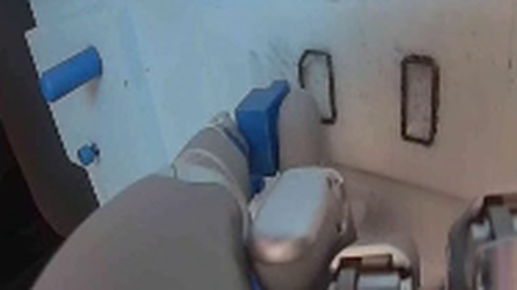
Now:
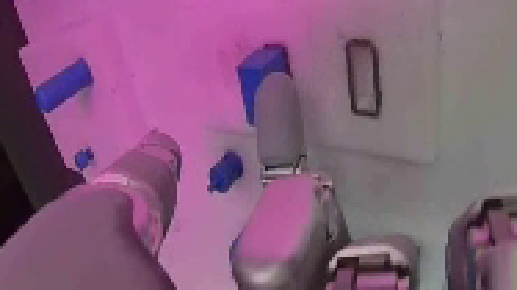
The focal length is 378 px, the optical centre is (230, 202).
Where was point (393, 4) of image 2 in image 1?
[463, 20]
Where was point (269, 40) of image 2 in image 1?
[311, 45]
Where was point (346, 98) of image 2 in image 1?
[397, 120]
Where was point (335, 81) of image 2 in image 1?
[386, 100]
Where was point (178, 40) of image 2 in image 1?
[202, 35]
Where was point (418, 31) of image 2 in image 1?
[488, 55]
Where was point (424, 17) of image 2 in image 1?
[496, 40]
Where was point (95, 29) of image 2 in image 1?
[109, 15]
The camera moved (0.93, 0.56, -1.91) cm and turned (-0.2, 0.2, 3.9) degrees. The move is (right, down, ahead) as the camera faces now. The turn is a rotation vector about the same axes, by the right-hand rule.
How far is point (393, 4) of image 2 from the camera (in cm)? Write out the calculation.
In image 1: (463, 20)
Lens distortion: too large to triangulate
Depth by eye ≈ 10.7 cm
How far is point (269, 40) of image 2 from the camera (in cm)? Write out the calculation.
In image 1: (311, 45)
Lens distortion: too large to triangulate
Depth by eye ≈ 14.5 cm
